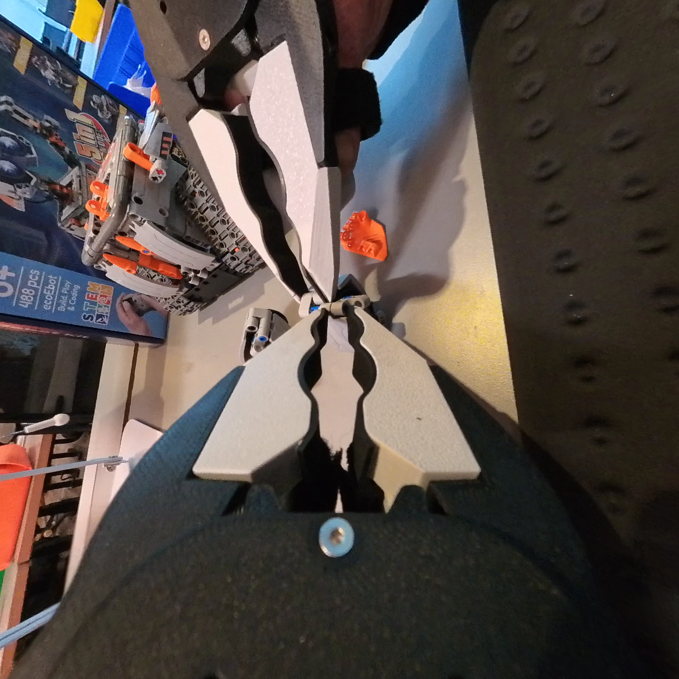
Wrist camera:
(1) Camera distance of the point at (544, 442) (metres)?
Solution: roughly 0.112 m
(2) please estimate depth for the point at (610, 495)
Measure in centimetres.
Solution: roughly 9.6 cm
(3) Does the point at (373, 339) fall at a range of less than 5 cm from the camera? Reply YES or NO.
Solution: NO
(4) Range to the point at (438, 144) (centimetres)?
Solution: roughly 18.0 cm
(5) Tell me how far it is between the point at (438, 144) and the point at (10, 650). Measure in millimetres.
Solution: roughly 2023 mm
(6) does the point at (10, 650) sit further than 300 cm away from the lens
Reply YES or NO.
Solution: NO
